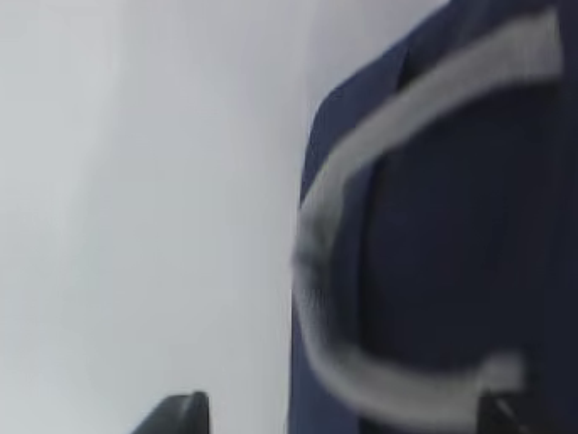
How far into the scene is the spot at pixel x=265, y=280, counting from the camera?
~17.8 inches.
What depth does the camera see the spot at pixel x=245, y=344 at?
~17.6 inches.
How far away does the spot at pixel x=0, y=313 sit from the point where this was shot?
~17.7 inches.
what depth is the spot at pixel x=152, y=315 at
~17.7 inches.
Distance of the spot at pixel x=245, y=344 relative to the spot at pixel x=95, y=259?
~3.7 inches.
